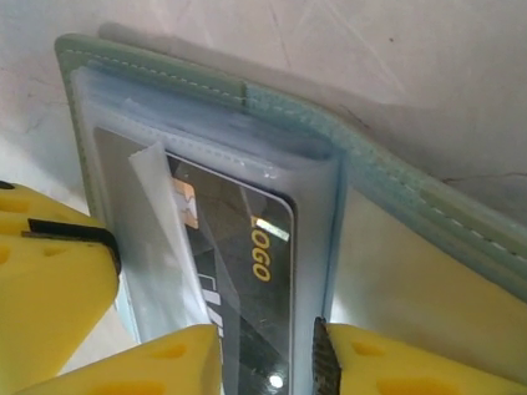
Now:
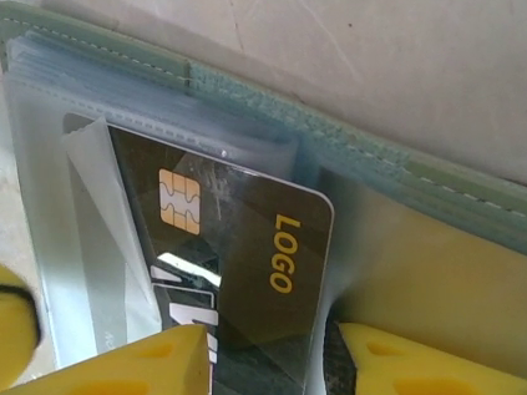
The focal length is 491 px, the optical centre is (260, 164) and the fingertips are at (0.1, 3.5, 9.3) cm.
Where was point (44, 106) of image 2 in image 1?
[114, 130]
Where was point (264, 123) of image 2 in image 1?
[315, 138]
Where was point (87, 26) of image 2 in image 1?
[145, 53]
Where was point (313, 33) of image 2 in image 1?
[356, 48]
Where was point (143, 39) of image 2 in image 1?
[199, 62]
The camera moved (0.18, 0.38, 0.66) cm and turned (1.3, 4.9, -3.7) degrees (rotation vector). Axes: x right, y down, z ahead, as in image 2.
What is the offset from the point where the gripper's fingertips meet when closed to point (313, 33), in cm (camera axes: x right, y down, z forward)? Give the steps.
Match in image 1: (356, 48)
Lens distortion: small
Corrected for the turn = (356, 48) rotated by (-1.3, -4.9, 3.7) degrees = (319, 66)
Shift in y = 66 − 33 = 33 px
Pixels from centre = 66 − 164 = -98 px
Depth = (focal length × move down − pixels from centre × move ahead) / shift = (491 × 0.38 − (-98) × 0.66) / 33 = (186.58 − (-64.68)) / 33 = 251.26 / 33 = 7.6 cm
Right of the camera = (x − centre x) × depth / focal length = (313 − 260) × 7.6 / 491 = 0.8 cm
Down from the camera = (y − centre y) × depth / focal length = (33 − 164) × 7.6 / 491 = -2.0 cm
From the fingertips = (right, down, depth) − fingertips = (0.8, -2.0, 7.6) − (0.1, 3.5, 9.3) = (0.7, -5.5, -1.7) cm
Between the fingers? no
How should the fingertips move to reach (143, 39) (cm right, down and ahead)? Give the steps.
Match in image 1: (199, 62)
Lens distortion: small
Corrected for the turn = (199, 62) rotated by (-1.3, -4.9, 3.7) degrees = (163, 67)
Shift in y = 67 − 39 = 28 px
Pixels from centre = 67 − 164 = -97 px
Depth = (focal length × move down − pixels from centre × move ahead) / shift = (491 × 0.38 − (-97) × 0.66) / 28 = (186.58 − (-64.02)) / 28 = 250.6 / 28 = 8.9 cm
Right of the camera = (x − centre x) × depth / focal length = (143 − 260) × 8.9 / 491 = -2.1 cm
Down from the camera = (y − centre y) × depth / focal length = (39 − 164) × 8.9 / 491 = -2.3 cm
From the fingertips = (right, down, depth) − fingertips = (-2.1, -2.3, 8.9) − (0.1, 3.5, 9.3) = (-2.2, -5.8, -0.4) cm
Between the fingers? no
